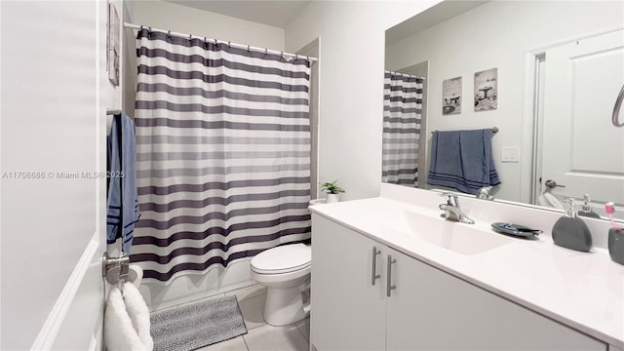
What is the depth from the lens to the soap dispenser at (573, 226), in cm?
84.8
